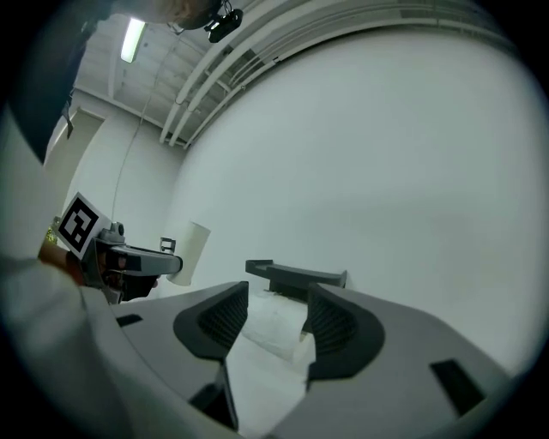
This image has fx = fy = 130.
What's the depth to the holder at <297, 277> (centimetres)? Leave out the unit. 17.5
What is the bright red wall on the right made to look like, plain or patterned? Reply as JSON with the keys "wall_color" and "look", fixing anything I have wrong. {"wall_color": "white, not bright red", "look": "plain"}
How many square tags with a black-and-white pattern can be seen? There is one patterned square tag, on the left.
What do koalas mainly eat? Koalas mainly eat eucalyptus leaves.
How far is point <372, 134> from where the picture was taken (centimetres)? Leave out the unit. 24.0
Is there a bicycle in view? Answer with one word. No
